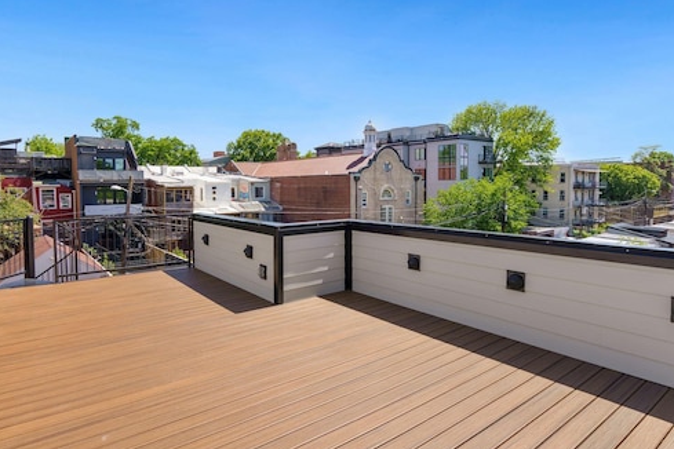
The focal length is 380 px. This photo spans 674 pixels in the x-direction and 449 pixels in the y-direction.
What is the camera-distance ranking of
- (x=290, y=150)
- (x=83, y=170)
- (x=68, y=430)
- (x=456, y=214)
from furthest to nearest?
(x=290, y=150) → (x=456, y=214) → (x=83, y=170) → (x=68, y=430)

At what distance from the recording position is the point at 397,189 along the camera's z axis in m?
27.9

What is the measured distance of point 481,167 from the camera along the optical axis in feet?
115

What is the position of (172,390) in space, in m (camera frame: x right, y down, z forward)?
(-1.01, 1.01, 2.32)

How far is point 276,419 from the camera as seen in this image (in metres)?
2.09

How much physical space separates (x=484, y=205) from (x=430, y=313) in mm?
26326

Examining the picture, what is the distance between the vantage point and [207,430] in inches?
76.9

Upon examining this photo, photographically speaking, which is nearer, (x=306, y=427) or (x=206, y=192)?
(x=306, y=427)

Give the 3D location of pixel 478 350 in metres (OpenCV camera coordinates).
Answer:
(1.05, 0.94, 3.08)

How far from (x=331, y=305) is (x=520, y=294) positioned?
174 cm

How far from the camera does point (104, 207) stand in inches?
951

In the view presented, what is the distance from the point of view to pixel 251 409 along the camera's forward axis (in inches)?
84.9

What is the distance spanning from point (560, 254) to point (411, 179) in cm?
2667

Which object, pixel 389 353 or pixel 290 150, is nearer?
pixel 389 353

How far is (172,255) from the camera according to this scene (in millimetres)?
6152

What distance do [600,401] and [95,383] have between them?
3013 mm

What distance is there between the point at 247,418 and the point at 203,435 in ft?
0.81

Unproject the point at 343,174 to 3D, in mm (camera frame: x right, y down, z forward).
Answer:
(365, -3334, 25120)

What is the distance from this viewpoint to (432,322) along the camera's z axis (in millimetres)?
3633

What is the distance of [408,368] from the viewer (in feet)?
9.02

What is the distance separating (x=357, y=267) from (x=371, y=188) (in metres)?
21.6

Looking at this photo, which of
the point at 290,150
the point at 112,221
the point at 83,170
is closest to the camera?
the point at 112,221

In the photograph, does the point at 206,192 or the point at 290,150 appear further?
the point at 290,150
